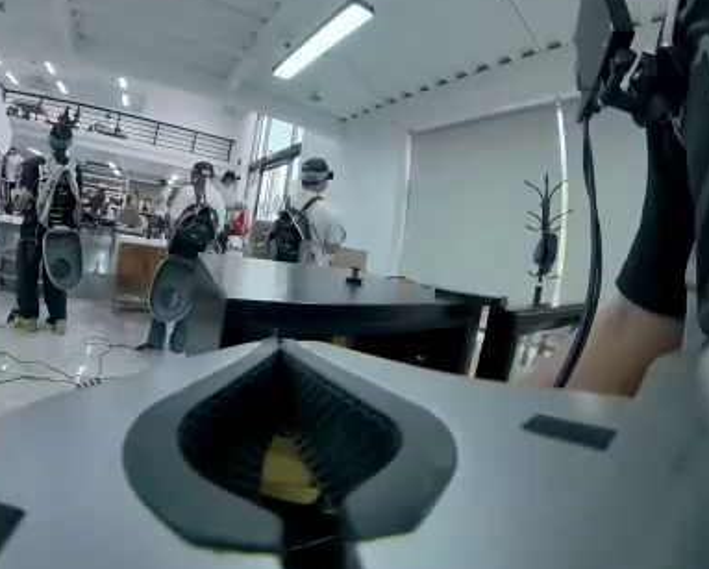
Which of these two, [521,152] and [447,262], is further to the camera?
[447,262]

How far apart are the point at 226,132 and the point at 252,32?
304.9 cm

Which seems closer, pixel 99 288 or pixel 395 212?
pixel 99 288

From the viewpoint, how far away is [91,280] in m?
2.08

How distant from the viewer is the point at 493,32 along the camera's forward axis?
63.42 inches

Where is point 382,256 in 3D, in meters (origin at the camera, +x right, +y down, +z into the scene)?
(0.338, -0.327, 3.450)

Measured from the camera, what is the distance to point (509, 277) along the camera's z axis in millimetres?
2621

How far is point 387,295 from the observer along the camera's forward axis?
380 millimetres

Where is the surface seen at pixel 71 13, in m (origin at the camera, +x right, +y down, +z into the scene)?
(-2.318, -2.221, 0.793)

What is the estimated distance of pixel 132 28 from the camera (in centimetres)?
126.9

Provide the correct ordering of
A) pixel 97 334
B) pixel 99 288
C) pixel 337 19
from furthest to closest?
1. pixel 99 288
2. pixel 97 334
3. pixel 337 19

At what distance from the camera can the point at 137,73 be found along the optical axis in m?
1.74

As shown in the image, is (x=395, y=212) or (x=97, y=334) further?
(x=395, y=212)

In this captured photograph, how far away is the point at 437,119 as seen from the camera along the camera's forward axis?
2651 millimetres

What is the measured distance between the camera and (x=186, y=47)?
1713 mm

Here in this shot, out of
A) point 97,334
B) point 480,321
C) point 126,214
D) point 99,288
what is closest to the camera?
point 480,321

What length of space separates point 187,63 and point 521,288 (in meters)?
4.10

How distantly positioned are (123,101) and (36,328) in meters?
4.31

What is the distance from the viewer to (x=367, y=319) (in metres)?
0.31

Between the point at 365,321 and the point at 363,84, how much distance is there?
3144 millimetres

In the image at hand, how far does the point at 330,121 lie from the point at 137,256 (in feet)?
9.84

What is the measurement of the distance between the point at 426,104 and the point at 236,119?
3.38 metres

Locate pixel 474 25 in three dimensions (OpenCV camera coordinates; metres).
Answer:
(1.072, -1.827, 1.551)
